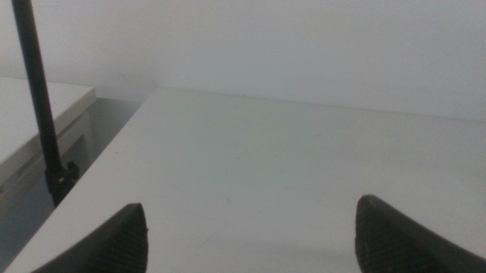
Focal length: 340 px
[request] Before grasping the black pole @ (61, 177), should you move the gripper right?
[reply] no
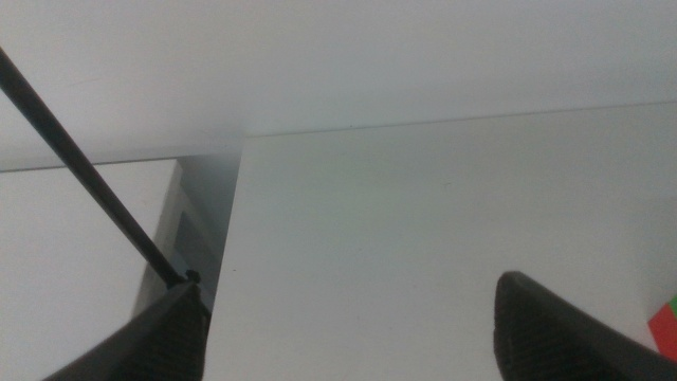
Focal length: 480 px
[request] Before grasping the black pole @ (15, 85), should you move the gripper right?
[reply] no
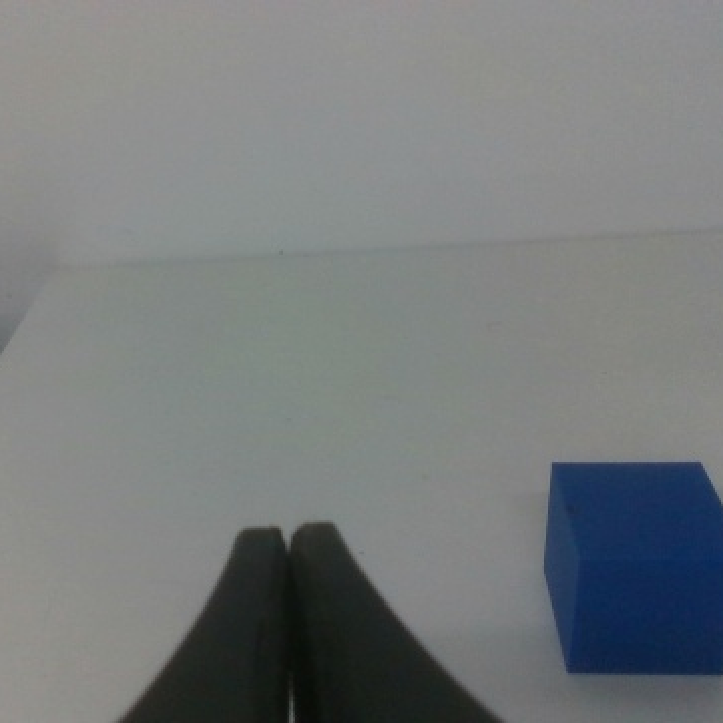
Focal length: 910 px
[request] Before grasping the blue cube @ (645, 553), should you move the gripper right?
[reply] yes
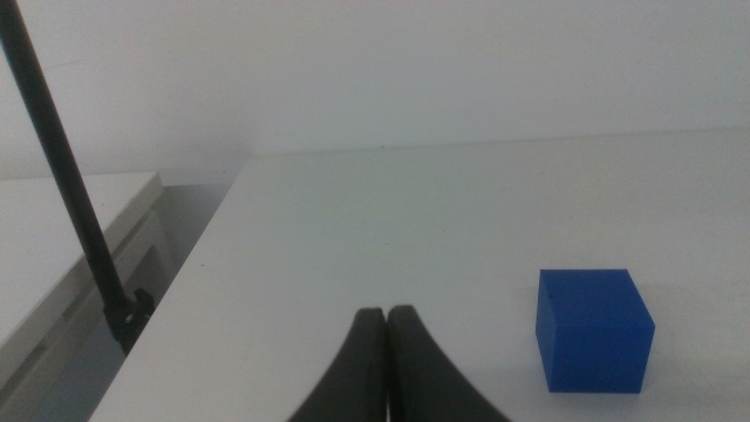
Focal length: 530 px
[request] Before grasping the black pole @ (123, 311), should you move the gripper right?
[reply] no
